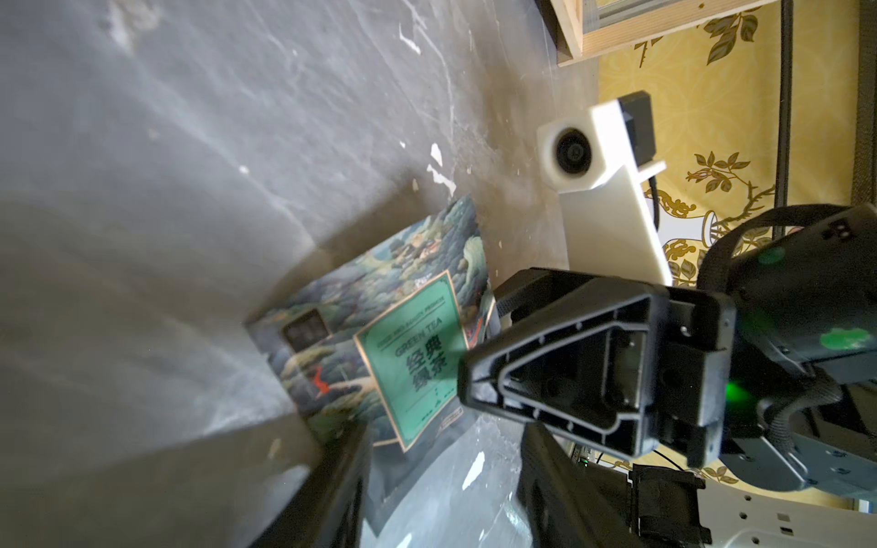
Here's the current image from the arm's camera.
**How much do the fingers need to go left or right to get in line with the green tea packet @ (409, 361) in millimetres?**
Left by 12 millimeters.

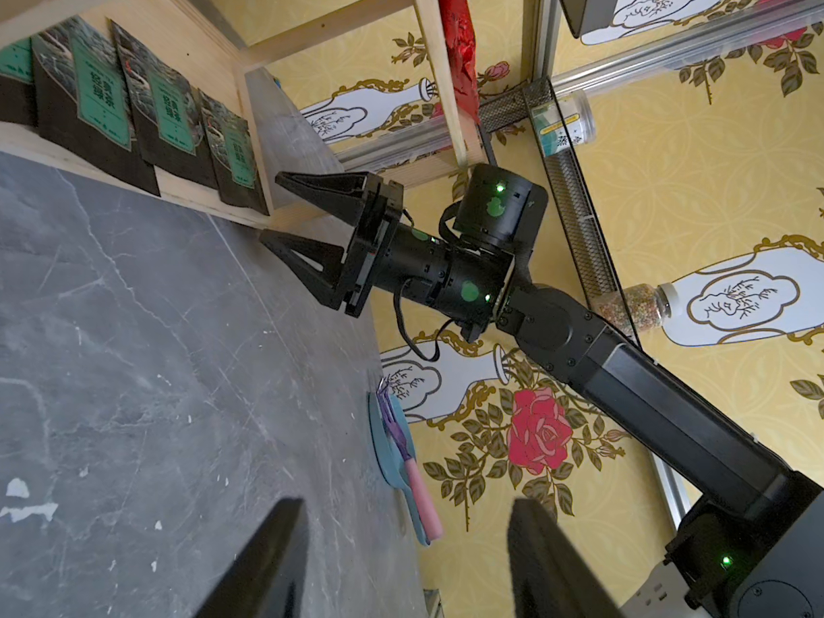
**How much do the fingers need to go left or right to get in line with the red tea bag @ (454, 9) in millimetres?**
Right by 24 millimeters.

